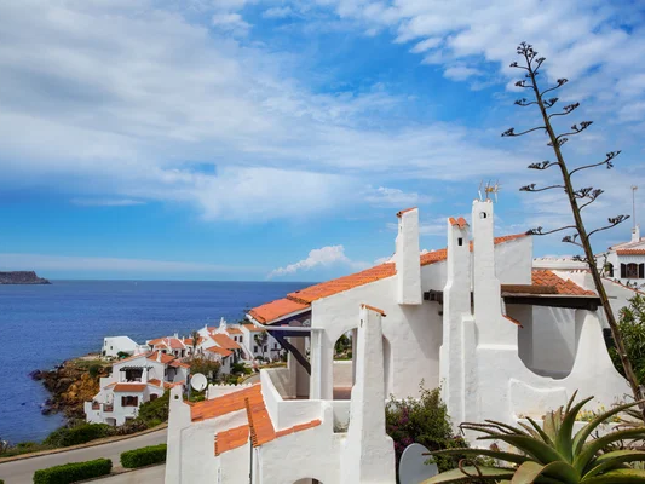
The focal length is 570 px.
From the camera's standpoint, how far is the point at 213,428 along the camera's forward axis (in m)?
16.5

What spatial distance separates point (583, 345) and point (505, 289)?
2.67 meters

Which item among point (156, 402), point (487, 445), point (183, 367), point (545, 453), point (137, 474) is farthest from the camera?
point (183, 367)

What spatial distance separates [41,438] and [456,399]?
166 ft

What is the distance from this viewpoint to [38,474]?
2436 cm

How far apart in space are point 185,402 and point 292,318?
14.5 feet

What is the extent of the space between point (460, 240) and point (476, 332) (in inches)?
86.7

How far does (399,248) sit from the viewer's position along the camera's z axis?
1505 centimetres

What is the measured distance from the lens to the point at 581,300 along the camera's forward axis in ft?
43.8

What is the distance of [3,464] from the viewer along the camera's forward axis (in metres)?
29.0

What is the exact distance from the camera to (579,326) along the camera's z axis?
14.0 m

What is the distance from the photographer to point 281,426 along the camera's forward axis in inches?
517

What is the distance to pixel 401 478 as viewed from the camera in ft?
34.6

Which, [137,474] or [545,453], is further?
[137,474]

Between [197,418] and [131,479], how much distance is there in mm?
11217

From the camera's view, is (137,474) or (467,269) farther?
(137,474)

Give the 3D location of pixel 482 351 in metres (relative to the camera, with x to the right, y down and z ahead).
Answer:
(3.71, 2.55, 13.22)

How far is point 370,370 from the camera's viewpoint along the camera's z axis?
1130 centimetres

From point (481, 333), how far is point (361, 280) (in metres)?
4.04

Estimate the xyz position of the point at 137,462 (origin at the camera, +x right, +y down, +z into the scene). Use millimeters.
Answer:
(-8820, 10530, 27219)

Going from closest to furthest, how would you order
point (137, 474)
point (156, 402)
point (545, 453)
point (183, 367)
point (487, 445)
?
1. point (545, 453)
2. point (487, 445)
3. point (137, 474)
4. point (156, 402)
5. point (183, 367)

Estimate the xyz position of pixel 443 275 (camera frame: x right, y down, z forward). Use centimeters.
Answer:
(331, 91, 1554)

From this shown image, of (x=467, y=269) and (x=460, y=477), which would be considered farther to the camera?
(x=467, y=269)
